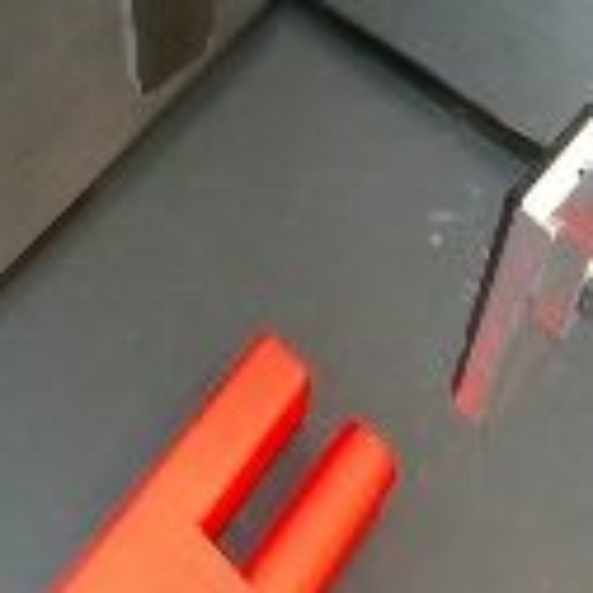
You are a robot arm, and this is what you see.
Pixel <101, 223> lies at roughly 10.6 inches from the camera.
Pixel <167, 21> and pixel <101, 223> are 4.8 inches apart.
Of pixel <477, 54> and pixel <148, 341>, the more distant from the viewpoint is pixel <477, 54>.
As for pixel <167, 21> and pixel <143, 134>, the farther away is pixel <143, 134>.
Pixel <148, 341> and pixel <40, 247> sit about 2.0 inches from each other.
